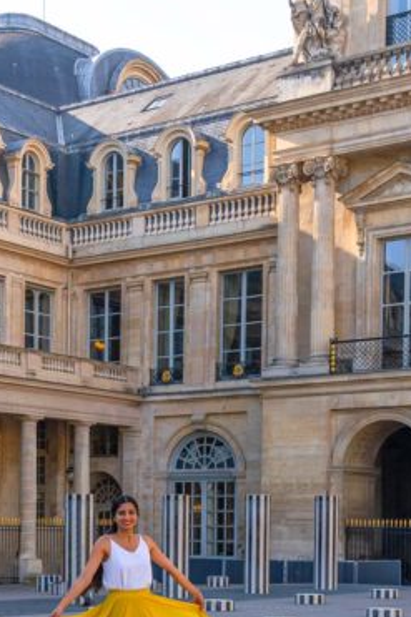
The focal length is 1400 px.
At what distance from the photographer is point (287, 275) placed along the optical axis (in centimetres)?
3959

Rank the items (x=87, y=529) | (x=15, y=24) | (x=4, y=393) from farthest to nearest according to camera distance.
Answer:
(x=15, y=24) → (x=4, y=393) → (x=87, y=529)

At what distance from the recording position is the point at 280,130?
40523mm

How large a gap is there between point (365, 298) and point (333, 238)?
6.18 ft

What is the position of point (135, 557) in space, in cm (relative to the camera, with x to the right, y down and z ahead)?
(-49, 176, 974)

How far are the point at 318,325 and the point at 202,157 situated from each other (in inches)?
305

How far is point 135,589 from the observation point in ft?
31.1

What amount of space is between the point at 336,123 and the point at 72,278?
10.5 m

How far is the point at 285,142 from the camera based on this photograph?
40.4 metres

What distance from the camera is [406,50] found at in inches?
1513

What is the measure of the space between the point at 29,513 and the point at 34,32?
25.2 m

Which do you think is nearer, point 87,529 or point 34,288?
point 87,529

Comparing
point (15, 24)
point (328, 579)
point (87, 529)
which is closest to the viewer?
point (87, 529)

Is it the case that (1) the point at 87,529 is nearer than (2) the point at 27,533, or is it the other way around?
(1) the point at 87,529

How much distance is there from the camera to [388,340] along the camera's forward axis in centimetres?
3847

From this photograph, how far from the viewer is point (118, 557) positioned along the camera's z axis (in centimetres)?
974

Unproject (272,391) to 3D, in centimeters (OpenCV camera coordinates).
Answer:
(187, 234, 3936)

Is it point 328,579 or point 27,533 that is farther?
point 27,533

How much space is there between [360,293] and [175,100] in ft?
39.8

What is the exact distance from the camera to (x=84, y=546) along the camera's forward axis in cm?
2660

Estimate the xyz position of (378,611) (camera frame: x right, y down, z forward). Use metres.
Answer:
(2.95, 5.14, 23.60)

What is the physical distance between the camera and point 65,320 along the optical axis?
4458 cm

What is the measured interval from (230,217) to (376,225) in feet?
16.0
